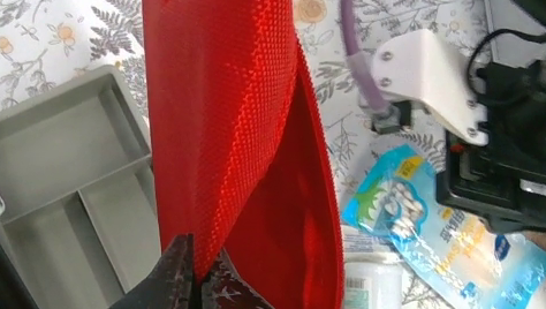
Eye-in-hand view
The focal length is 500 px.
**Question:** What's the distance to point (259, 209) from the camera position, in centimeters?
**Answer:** 15.8cm.

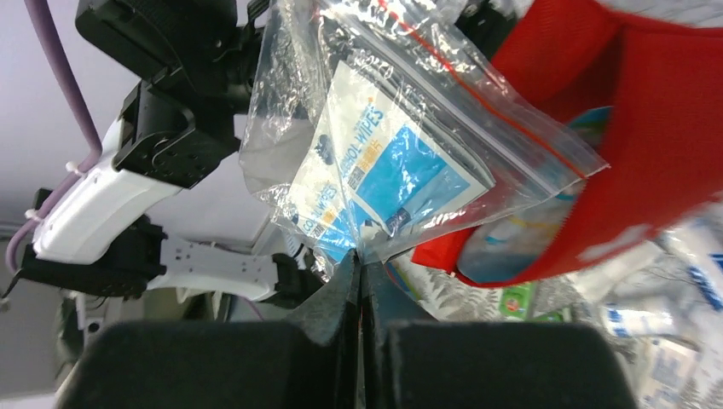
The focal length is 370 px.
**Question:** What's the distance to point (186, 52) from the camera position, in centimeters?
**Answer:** 20.8cm.

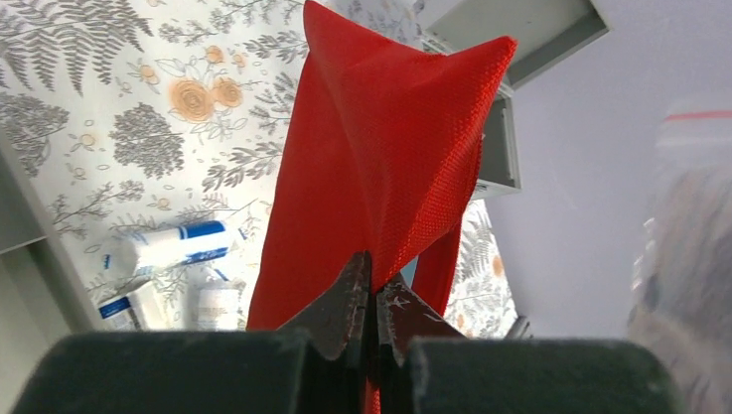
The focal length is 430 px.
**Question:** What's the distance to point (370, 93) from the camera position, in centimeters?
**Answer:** 12.9cm.

